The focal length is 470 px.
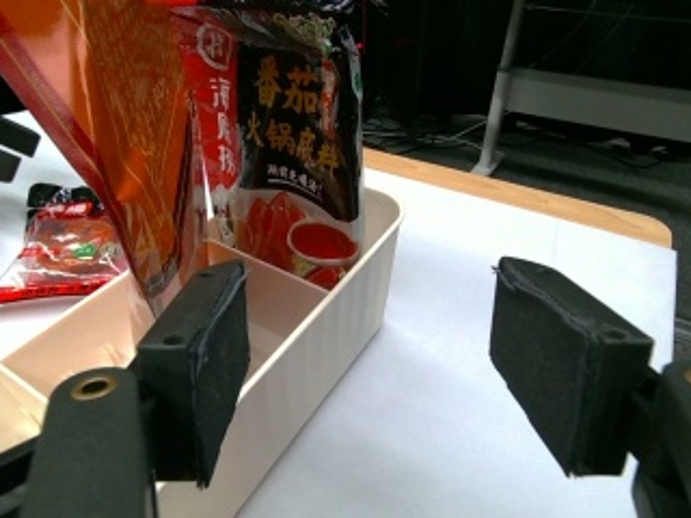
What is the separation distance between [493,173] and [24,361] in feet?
5.863

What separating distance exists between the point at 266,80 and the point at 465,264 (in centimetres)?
21.3

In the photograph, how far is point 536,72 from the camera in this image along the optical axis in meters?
1.587

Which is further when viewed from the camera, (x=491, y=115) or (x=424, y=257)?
(x=491, y=115)

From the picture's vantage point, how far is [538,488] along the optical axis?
9.40 inches

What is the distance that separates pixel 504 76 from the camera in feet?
5.224

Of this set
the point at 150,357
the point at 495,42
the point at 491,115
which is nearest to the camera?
the point at 150,357

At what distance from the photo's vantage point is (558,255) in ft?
1.262

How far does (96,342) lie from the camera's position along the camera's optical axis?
0.273 meters

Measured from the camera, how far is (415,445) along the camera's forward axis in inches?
10.06

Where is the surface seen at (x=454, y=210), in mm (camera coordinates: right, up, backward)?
(100, 45, -433)

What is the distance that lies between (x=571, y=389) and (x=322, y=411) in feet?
0.699

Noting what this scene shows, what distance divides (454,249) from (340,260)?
0.565ft

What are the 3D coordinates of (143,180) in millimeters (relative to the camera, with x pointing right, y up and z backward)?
(-53, 21, -121)

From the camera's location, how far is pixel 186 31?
0.260 m

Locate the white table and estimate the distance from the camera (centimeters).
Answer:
[478, 357], 30.3 centimeters

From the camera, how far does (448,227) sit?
16.27 inches

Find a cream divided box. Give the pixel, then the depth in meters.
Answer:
(307, 324), 0.200 meters

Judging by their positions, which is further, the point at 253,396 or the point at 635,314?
the point at 635,314

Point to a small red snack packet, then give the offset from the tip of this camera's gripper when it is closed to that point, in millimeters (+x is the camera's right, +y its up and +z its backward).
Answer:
(59, 260), offset (-221, 6, -233)
